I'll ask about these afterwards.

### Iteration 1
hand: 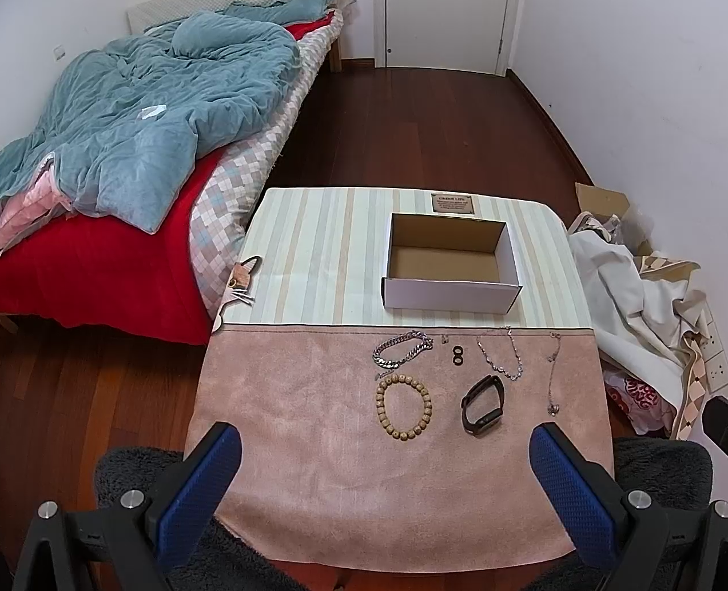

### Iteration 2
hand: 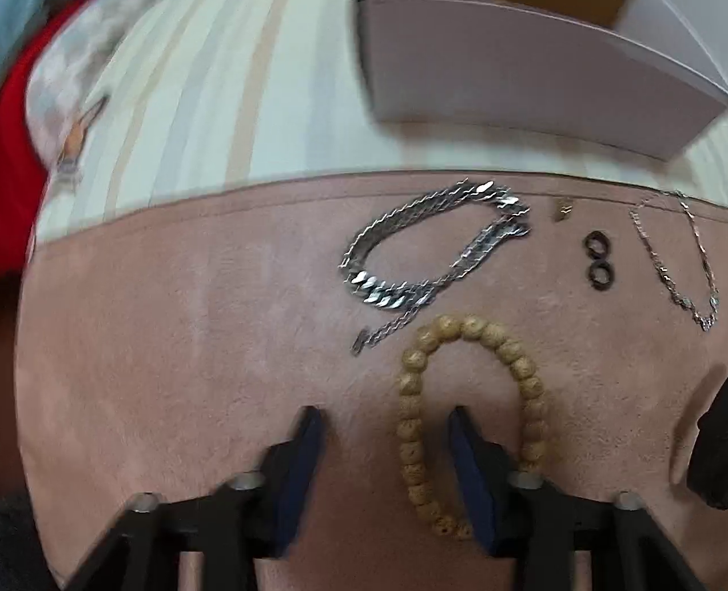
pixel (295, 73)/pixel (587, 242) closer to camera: pixel (587, 242)
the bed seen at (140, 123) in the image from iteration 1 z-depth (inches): 23.8
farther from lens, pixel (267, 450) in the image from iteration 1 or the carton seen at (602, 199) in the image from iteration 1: carton seen at (602, 199) in the image from iteration 1
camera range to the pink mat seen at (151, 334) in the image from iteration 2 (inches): 5.6
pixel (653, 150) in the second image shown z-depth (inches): 5.6
